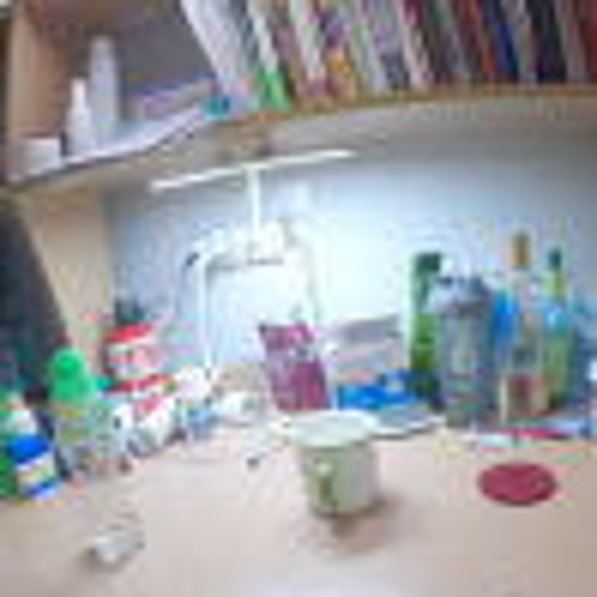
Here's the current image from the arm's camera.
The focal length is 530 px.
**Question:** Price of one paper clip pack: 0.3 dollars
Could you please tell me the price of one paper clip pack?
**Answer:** 0.3 dollars

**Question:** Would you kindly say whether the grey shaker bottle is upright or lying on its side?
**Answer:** It is upright.

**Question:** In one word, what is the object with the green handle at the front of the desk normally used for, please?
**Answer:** Drinking

**Question:** Find out if the pale green mug seen at column 334, row 461 is farther than 25 cm from the camera
Reply YES or NO.
**Answer:** YES

**Question:** Estimate, in the real 3D scene, the distance from the pale green mug seen at column 334, row 461 to the round red coaster seen at column 515, row 485. Tell me briefly.
**Answer:** Roughly 21.3 cm in a straight line.

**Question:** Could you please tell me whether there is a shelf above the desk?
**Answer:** Yes, there is.

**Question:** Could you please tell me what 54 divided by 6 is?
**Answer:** It is 9.

